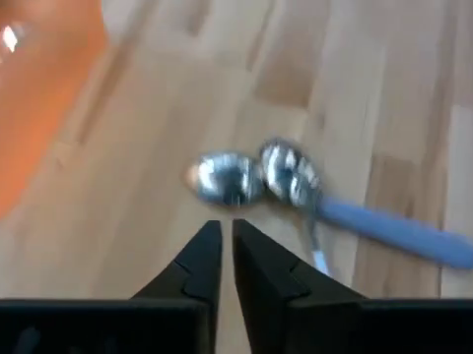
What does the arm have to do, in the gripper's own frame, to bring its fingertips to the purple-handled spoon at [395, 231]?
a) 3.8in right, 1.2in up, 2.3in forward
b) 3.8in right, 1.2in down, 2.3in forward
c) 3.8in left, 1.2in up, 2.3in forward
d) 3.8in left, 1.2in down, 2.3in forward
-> b
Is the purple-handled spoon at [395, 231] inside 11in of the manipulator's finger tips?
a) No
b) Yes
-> b
